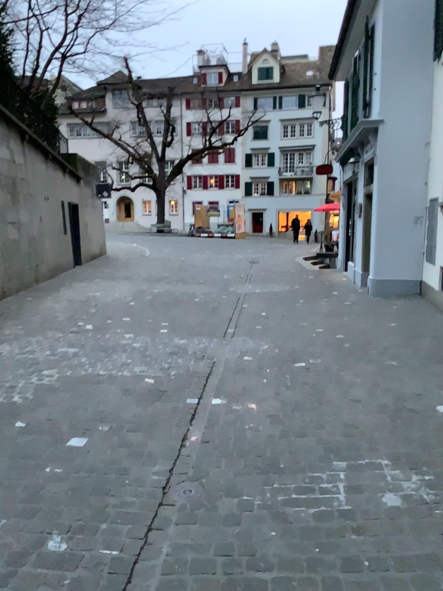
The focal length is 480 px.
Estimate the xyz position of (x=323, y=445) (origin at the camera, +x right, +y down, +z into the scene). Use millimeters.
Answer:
(600, 916, 2824)

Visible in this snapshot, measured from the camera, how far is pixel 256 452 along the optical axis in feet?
9.22

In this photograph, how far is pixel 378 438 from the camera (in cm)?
286

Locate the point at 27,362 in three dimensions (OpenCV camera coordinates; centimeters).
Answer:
(-182, 69, 455)

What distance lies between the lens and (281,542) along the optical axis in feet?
6.59

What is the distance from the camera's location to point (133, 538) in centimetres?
208

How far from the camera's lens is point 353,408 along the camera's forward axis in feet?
10.9

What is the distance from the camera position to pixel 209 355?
4.80 meters

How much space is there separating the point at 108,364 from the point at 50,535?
2452mm

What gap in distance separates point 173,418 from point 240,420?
469mm

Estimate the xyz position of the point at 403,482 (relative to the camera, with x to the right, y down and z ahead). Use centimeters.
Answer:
(90, 95, 237)

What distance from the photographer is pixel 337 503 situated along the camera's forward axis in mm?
2246

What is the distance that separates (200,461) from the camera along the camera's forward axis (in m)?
2.74

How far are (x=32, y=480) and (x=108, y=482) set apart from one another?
398 millimetres

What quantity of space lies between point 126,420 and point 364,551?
1.85m

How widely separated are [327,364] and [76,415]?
2206mm

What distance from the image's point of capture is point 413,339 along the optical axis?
4863 mm
